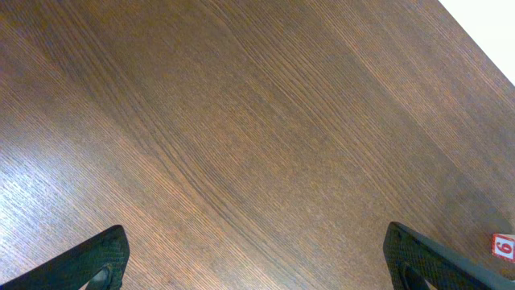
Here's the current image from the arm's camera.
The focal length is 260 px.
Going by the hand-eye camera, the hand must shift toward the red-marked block down.
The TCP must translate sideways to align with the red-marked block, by 329 millimeters right.
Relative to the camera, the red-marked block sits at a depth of 347 millimeters.
